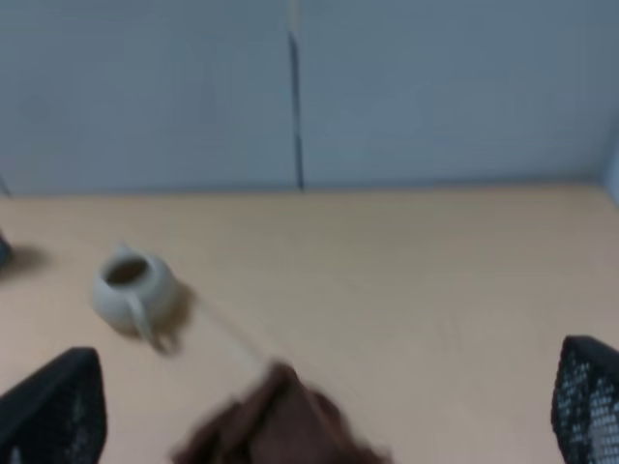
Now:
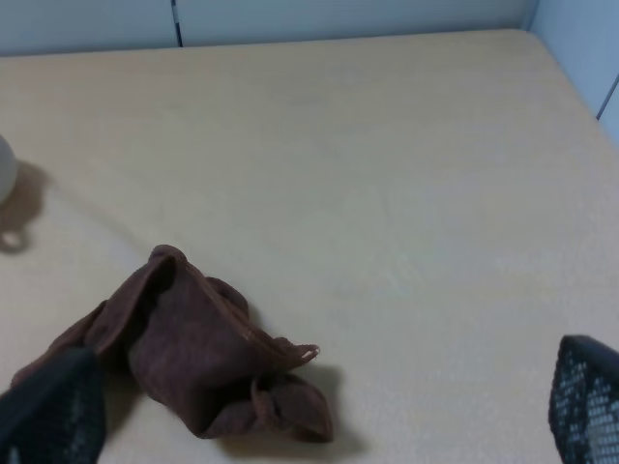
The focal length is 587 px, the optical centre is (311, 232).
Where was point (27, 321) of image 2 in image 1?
[177, 410]
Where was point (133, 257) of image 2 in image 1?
[255, 365]
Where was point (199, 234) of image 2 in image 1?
[305, 349]
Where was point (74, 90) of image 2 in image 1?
[217, 221]
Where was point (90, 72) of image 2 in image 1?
[229, 207]
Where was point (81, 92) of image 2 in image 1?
[222, 223]
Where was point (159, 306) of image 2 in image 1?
[276, 413]
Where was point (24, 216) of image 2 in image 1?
[177, 324]
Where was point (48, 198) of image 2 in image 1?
[195, 311]
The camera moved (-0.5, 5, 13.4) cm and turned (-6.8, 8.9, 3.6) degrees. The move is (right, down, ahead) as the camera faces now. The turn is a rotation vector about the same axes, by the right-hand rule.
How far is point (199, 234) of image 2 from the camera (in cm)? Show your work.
In image 1: (305, 349)
Lens distortion: small
Corrected for the turn = (305, 349) rotated by (6.8, -8.9, -3.6) degrees = (219, 282)
Parallax in y = 282 - 234 = 48 px
Pixels from centre = 282 - 232 = 50 px
Depth = (focal length * move down - pixels from centre * move ahead) / parallax = (587 * 5 - 50 * 13.4) / 48 = (2935 - 670) / 48 = 2265 / 48 = 47.2 cm
